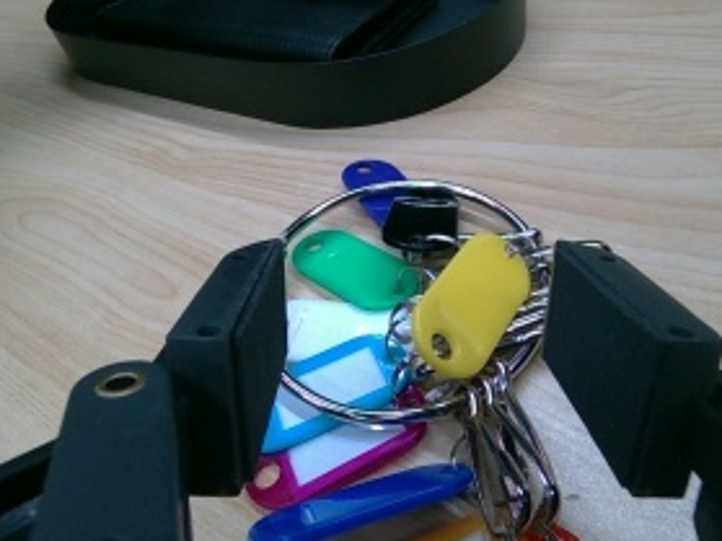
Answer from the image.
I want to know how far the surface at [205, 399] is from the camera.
7.2 cm.
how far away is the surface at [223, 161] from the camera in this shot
23.9 cm.
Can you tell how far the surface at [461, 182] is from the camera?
19.9 cm.
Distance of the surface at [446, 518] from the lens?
12.0 cm.
